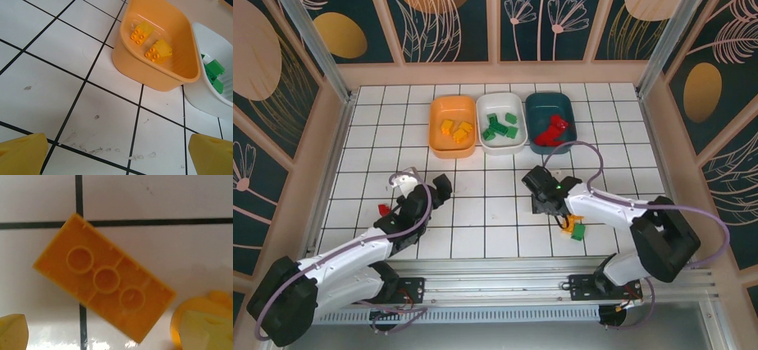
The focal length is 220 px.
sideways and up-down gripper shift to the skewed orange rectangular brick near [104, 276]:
0.001 meters right, 0.009 meters up.
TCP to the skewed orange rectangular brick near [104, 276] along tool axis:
0.021 meters.
